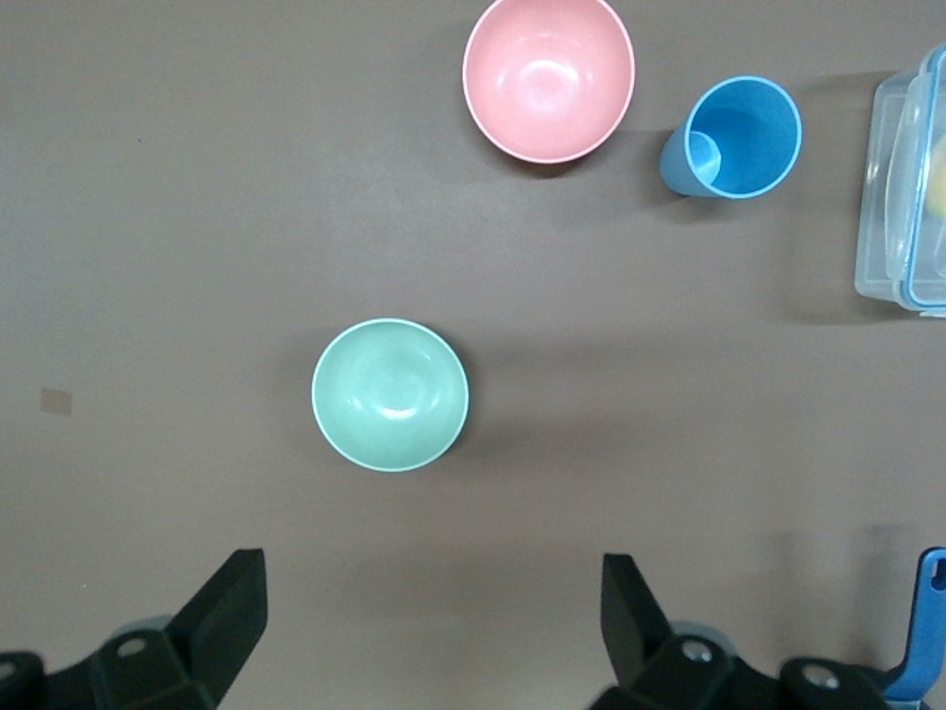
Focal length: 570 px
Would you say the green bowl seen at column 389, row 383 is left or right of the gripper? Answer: Left
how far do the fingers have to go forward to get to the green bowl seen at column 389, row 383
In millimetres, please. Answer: 373 millimetres
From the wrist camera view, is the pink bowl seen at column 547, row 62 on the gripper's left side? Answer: No
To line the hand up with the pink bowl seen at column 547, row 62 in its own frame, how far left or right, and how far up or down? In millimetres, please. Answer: Right: 74 millimetres and up: 269 millimetres
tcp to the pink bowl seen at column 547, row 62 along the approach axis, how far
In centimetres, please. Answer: 34.6 centimetres
